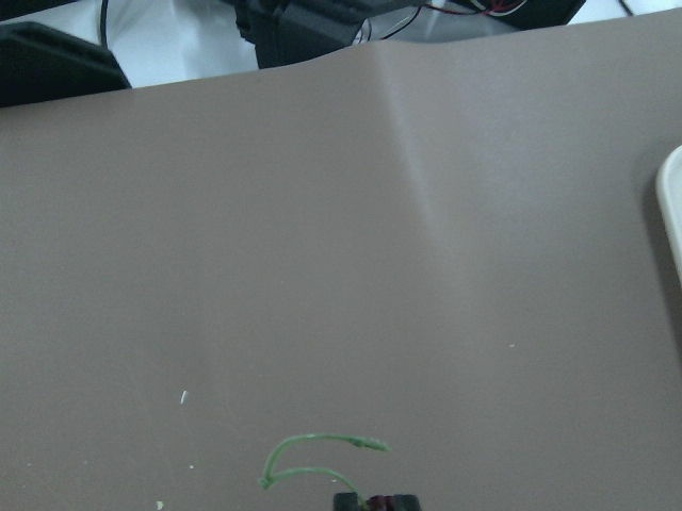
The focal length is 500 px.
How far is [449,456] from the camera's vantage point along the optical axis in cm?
29.2

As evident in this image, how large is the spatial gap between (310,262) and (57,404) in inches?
6.71

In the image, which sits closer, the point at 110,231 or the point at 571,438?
the point at 571,438

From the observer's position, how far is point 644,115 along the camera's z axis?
1.228 ft

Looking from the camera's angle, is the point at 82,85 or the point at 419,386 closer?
the point at 419,386

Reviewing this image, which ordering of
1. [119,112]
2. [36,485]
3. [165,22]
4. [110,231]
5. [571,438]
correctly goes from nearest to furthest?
[36,485] → [571,438] → [110,231] → [119,112] → [165,22]

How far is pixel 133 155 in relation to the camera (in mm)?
337

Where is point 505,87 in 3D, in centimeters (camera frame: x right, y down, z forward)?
(12.4, -12.9, 37.4)

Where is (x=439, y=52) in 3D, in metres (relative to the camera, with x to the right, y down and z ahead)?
(0.075, -0.158, 0.380)

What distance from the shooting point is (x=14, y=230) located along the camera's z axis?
0.316 metres

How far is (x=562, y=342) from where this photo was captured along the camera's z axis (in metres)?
0.317

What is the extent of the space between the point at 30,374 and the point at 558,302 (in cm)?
33.0

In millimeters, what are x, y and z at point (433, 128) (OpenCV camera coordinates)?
(66, -94, 359)

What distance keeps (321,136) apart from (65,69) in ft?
0.617

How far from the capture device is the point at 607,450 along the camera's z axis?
0.979 feet

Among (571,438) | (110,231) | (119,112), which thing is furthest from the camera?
(119,112)

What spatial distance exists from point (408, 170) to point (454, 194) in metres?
0.036

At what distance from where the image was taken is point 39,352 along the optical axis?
0.295 metres

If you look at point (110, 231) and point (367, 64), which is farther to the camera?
point (367, 64)

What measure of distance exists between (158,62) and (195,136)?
0.181m

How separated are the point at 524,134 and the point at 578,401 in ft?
0.619

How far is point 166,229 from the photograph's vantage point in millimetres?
323

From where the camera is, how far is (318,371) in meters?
0.302
